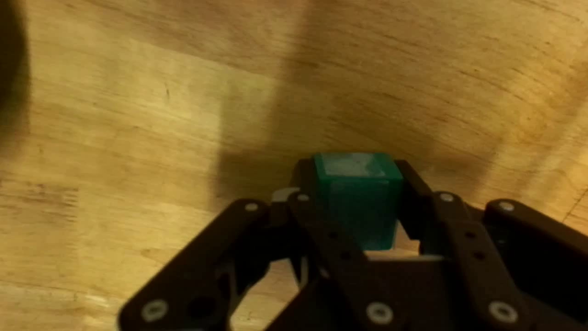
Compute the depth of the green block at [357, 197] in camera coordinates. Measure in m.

0.147 m

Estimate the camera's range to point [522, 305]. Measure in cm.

7.2 cm

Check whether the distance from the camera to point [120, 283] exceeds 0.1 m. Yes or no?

yes

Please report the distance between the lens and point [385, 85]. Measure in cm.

15.4 cm

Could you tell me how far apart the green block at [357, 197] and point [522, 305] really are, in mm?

79 mm

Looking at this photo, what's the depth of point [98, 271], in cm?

19.3 cm

